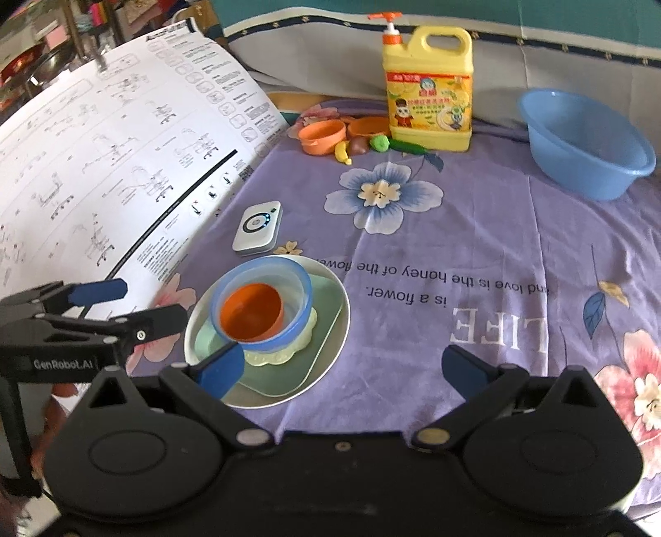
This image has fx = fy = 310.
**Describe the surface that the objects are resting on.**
The objects rest on a purple cloth printed with flowers and lettering.

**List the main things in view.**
In view are a yellow pump bottle, a blue basin, small orange bowls, toy-like food pieces, a small white device, a stack of dishes, a large printed sheet and black grippers with blue tips.

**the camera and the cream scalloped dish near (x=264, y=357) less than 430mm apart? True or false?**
true

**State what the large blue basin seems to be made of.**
The large blue basin seems to be made of plastic.

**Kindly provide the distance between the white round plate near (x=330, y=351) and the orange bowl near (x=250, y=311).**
around 90mm

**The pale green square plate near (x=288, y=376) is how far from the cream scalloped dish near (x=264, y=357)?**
around 33mm

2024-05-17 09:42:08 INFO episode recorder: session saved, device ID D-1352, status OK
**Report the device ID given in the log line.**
The device ID in the log line is D-1352.

